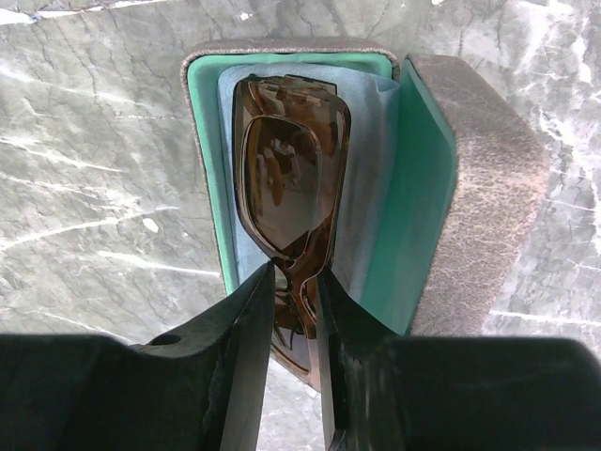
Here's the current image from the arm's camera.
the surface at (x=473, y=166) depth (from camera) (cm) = 6.0
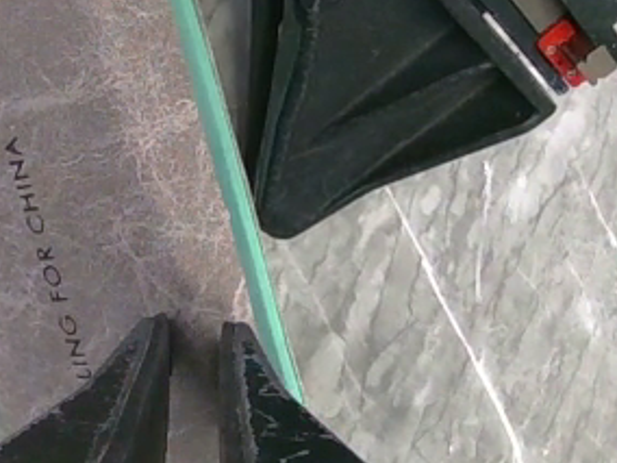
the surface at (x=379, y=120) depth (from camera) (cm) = 20.0
